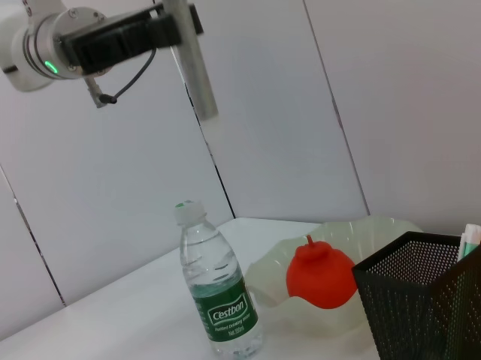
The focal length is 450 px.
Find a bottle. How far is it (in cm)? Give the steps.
Pixel: (213, 273)
Edge pixels: (190, 290), (240, 270)
Apparent size = sqrt((240 - 190)**2 + (290 - 270)**2) = 54 px
True size ~ 5.7 cm
Depth = focal length * true size / apparent size = 450 * 5.7 / 54 = 47.5 cm
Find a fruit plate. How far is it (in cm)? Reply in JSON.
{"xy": [359, 238], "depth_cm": 60.8}
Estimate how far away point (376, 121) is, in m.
0.66
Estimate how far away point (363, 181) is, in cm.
72.6
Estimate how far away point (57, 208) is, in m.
0.88
